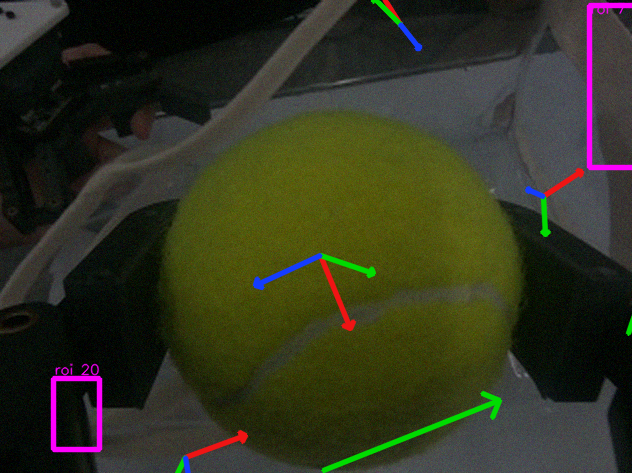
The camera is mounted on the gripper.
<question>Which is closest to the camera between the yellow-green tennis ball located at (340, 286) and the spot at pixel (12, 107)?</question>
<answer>yellow-green tennis ball located at (340, 286)</answer>
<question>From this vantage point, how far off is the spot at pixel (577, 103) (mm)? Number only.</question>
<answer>360</answer>
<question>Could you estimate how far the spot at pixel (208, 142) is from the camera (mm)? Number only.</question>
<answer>161</answer>
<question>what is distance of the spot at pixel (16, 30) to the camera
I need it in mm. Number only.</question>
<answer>230</answer>
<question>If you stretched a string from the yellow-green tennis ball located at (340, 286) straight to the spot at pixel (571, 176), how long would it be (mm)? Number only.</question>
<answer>329</answer>
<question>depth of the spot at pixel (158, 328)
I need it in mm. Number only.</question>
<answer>84</answer>
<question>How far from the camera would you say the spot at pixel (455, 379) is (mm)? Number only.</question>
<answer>72</answer>
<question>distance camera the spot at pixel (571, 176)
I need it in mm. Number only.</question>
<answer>330</answer>
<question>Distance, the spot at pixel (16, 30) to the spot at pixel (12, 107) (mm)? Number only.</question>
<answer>43</answer>
